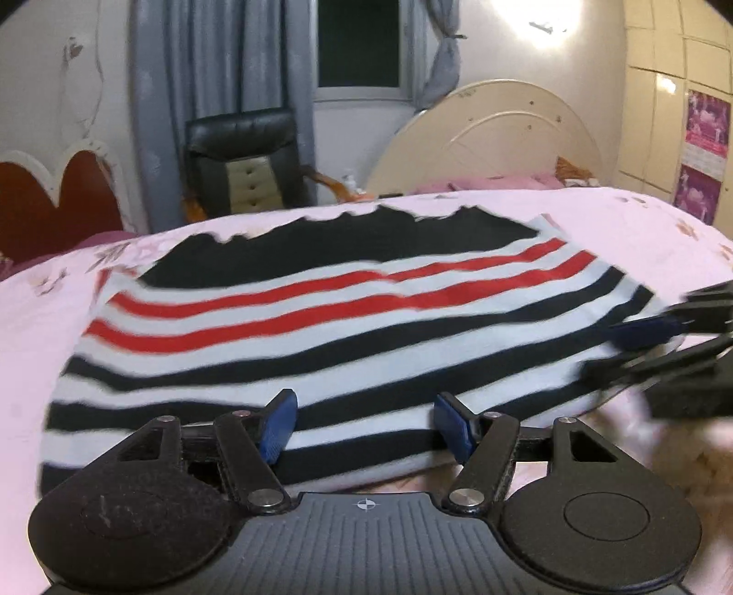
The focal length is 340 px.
Distance from camera to point (374, 43) minus distance to point (516, 214): what is it? In metres, please. No need to be exact.
0.9 m

Distance from camera to point (393, 125) minus distance to point (451, 333): what is it? In metres, please. No need to be exact.
1.3 m

Distance from camera to point (123, 235) minus distance to point (609, 281): what is it? In metres, please. No need to be exact.
1.0 m

Depth of point (330, 88) from the viewer? In metres, please. No need to be exact.
1.4 m

